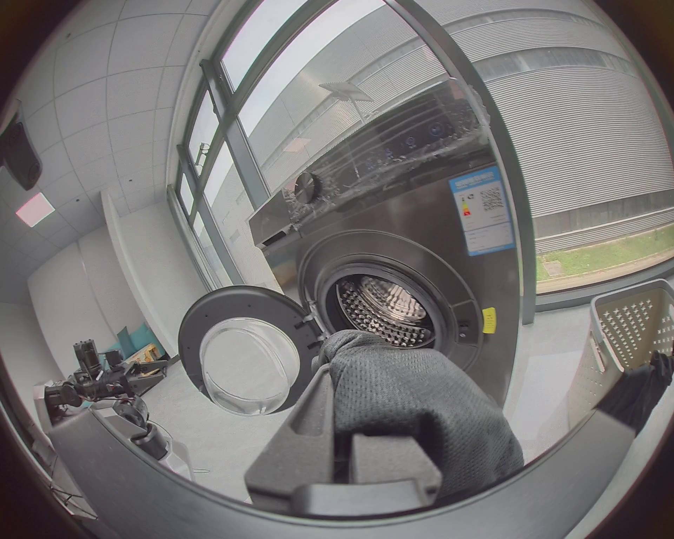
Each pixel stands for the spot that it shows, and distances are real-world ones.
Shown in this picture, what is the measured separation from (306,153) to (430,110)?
107.0 cm

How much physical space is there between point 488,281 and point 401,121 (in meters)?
0.264

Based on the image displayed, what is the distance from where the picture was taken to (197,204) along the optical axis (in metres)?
2.260

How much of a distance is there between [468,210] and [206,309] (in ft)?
1.996

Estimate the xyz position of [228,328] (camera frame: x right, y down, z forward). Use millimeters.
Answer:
(-304, 167, 448)

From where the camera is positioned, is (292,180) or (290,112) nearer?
(292,180)

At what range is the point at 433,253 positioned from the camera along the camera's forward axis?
26.4cm

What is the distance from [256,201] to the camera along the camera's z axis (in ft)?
4.339

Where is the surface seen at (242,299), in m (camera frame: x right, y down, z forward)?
(-0.255, 0.083, 0.454)

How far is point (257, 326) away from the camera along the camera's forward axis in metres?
0.469

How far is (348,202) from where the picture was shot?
300mm

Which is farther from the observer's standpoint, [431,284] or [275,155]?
[275,155]

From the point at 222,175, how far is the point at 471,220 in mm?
2358

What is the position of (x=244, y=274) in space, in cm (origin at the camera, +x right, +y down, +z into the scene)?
(-131.5, 7.7, 240.4)

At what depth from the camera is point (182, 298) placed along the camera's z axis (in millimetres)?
2856

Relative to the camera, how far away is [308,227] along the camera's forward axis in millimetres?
380

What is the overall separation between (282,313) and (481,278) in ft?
1.515

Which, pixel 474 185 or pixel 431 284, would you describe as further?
pixel 431 284

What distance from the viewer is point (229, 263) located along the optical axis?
2.442 meters

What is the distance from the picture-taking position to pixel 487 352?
0.268m

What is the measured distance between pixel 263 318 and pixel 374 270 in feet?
1.089

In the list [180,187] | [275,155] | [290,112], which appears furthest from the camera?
[180,187]

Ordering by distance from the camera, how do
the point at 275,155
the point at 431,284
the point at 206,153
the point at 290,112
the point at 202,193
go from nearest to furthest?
the point at 431,284
the point at 290,112
the point at 275,155
the point at 206,153
the point at 202,193
